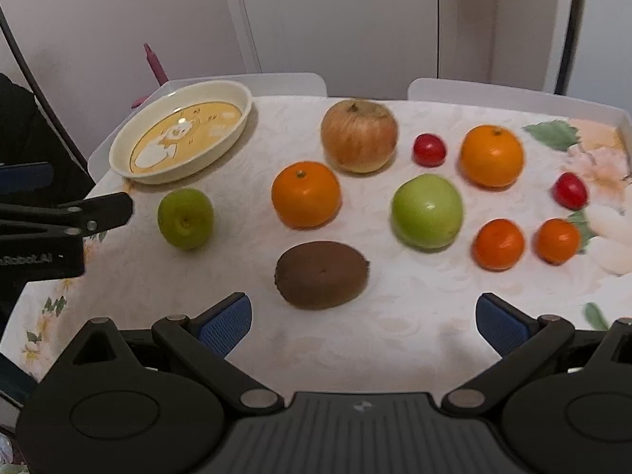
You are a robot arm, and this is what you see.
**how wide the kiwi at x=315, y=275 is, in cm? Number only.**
6.4

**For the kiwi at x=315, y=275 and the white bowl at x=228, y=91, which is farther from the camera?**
white bowl

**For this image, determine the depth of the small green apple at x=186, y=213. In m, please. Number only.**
0.270

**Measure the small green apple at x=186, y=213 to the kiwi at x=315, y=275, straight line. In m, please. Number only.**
0.130

